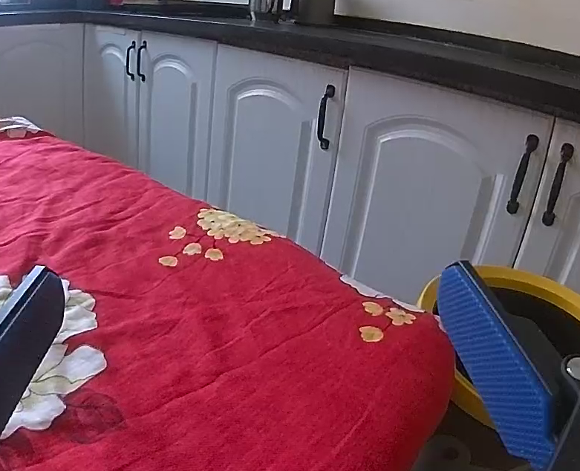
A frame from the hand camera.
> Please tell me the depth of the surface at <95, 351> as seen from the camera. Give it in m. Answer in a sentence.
I'd say 0.281 meters.
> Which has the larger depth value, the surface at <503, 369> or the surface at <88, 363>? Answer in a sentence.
It would be the surface at <88, 363>.
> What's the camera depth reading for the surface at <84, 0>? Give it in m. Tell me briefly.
1.640 meters, roughly.
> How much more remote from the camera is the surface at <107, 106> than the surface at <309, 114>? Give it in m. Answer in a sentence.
I'd say 0.618 meters.
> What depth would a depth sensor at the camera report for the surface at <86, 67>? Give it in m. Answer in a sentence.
Its depth is about 1.565 meters.
